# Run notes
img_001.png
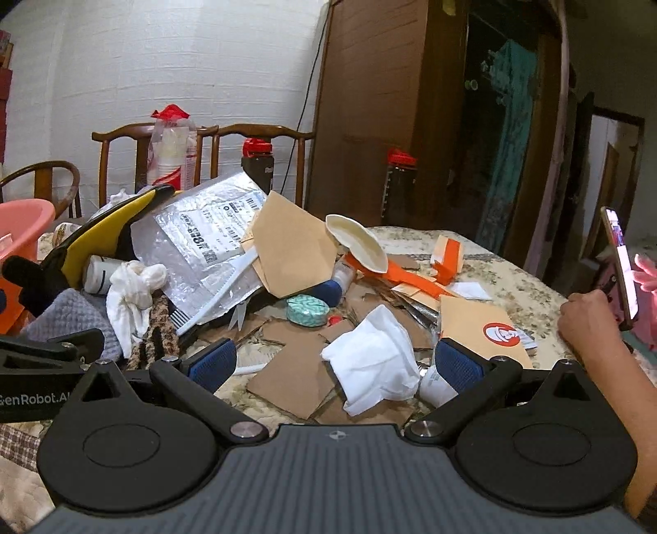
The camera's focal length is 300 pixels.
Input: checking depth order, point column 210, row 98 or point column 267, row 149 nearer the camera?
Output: point column 267, row 149
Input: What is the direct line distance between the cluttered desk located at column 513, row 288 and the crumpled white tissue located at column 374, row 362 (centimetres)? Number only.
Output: 35.7
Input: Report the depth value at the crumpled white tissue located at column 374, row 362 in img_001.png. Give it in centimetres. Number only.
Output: 21.6
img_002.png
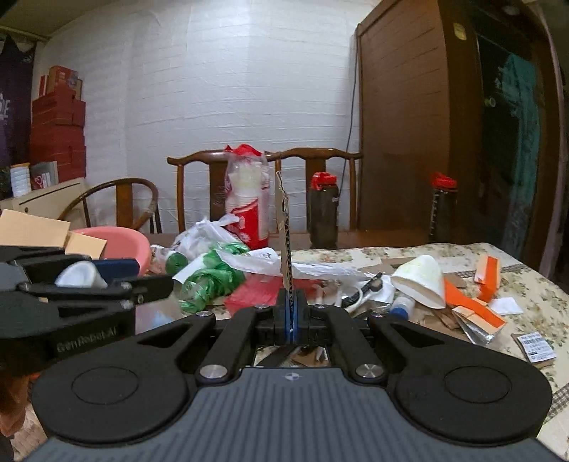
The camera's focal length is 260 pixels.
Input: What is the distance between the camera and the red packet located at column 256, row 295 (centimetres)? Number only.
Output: 34.5
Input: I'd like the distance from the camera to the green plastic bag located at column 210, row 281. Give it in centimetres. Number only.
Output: 38.1
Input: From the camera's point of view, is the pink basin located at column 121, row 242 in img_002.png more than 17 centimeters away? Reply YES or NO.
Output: YES
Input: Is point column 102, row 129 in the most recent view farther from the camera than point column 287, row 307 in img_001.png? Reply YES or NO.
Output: YES
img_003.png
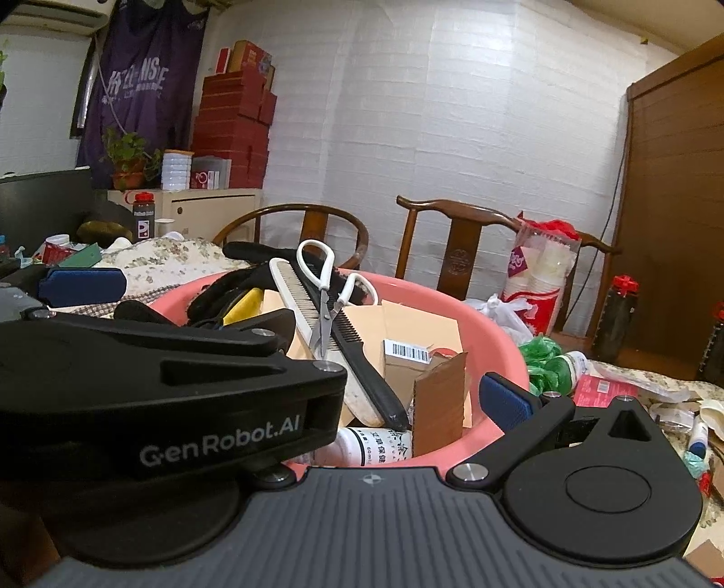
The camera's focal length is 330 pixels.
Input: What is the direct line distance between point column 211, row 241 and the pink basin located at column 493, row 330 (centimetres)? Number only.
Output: 129.8
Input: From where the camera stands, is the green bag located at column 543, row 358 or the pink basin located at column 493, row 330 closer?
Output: pink basin
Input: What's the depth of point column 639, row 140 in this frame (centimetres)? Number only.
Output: 108.1
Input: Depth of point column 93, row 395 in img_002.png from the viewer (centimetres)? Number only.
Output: 3.7
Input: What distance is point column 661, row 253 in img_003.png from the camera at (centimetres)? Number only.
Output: 93.2
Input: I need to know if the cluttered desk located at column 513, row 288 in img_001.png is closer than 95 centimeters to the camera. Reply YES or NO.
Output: YES
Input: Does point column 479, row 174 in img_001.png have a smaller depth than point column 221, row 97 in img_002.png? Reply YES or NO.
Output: YES
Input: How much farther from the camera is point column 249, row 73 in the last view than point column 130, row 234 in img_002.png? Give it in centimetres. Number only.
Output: 89.1
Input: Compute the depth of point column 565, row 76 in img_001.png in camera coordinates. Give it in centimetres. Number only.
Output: 103.9
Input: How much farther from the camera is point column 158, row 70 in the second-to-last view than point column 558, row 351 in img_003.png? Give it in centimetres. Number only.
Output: 79.3
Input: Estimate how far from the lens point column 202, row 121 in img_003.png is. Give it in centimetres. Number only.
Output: 131.4
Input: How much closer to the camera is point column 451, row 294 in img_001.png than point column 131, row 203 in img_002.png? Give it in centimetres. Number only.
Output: 103.5
